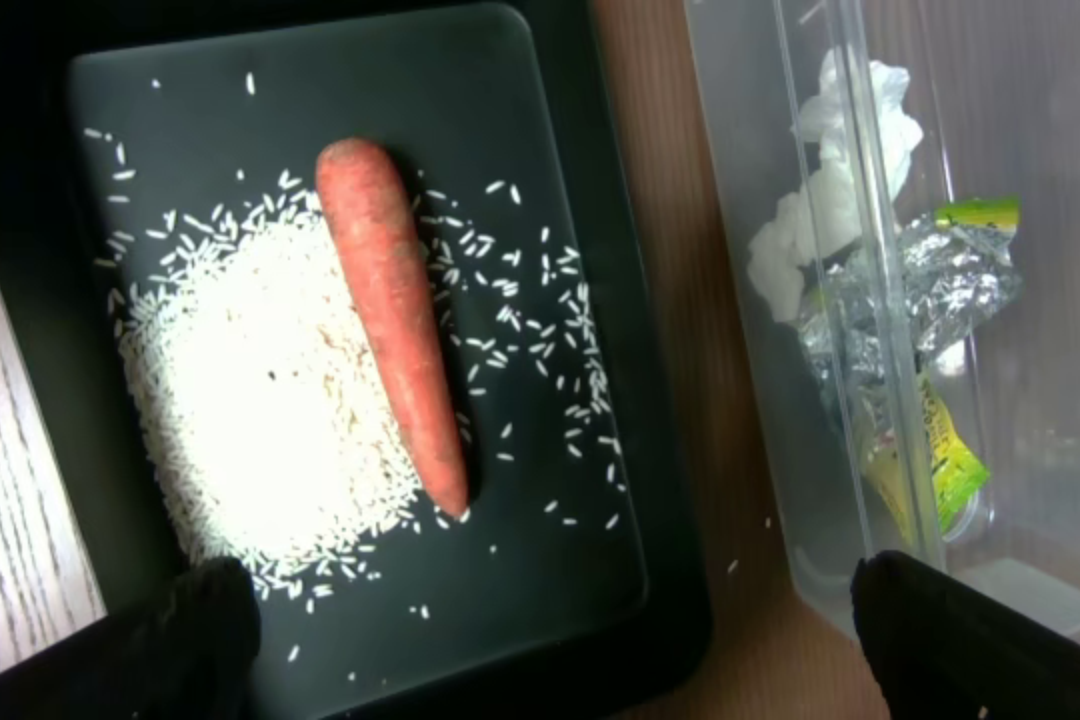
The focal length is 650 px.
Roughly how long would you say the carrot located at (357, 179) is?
About 13.7 centimetres.
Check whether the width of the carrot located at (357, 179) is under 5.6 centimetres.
Yes.
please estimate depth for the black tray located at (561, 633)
About 26.6 centimetres.
